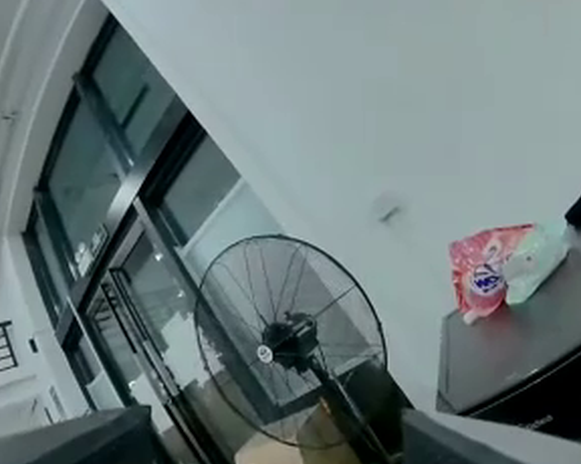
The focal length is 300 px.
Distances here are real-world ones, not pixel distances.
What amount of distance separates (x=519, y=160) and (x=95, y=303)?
3495 mm

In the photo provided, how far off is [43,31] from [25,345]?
13.452 feet

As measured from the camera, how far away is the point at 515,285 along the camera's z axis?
19.15 inches

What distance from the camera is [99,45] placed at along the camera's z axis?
9.764 ft

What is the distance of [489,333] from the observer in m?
0.468

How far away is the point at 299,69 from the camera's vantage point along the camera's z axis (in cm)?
127.8

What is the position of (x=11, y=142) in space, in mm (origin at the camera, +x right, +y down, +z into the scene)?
(-3720, -1322, 3147)

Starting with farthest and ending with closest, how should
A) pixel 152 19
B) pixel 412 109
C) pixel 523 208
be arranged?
pixel 152 19 > pixel 412 109 > pixel 523 208

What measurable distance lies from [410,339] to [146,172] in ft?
6.803

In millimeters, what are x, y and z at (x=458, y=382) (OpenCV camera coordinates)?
(256, 219, 393)

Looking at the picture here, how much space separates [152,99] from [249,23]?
1.547m

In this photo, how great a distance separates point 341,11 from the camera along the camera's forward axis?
117.5cm

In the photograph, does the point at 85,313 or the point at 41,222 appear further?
the point at 41,222

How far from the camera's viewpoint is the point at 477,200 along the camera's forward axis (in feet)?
3.199

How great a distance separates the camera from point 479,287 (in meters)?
0.552

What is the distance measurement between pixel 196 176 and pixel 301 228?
121.8 cm

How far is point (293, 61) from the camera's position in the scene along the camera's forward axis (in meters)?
1.289

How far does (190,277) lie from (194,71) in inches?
52.77

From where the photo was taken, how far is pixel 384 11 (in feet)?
3.590

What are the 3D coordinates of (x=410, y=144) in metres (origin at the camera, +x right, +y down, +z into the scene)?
(0.440, -0.326, 1.079)

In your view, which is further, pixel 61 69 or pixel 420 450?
pixel 61 69

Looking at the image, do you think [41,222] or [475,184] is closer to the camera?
[475,184]

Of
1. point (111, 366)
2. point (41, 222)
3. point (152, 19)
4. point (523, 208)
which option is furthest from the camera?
point (41, 222)
